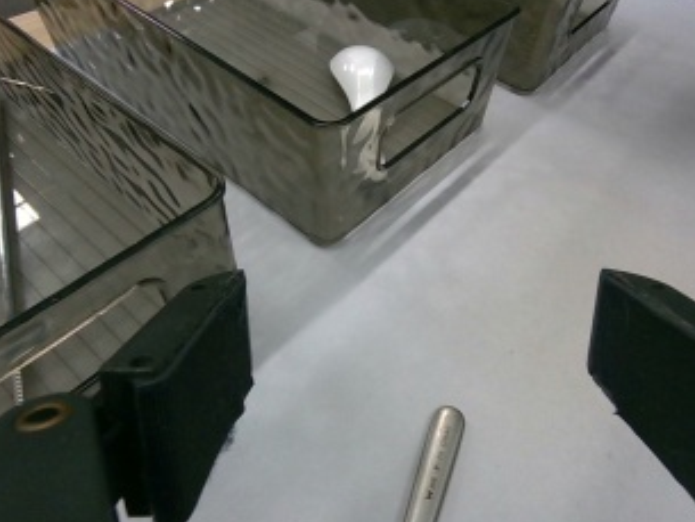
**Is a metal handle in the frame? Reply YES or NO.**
YES

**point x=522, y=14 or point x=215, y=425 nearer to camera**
point x=215, y=425

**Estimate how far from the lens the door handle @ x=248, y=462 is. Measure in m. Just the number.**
door handle not visible

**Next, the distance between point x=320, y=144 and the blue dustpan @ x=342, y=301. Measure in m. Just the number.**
no blue dustpan in view

